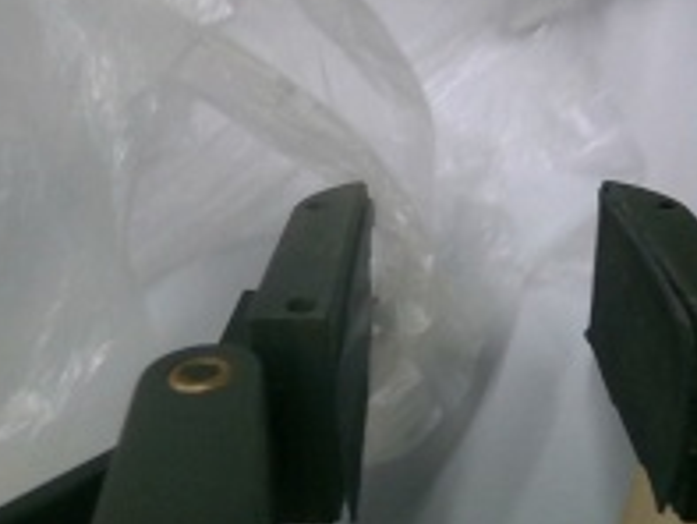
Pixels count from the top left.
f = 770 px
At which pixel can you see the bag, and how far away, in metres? 15,40, 0.17 m
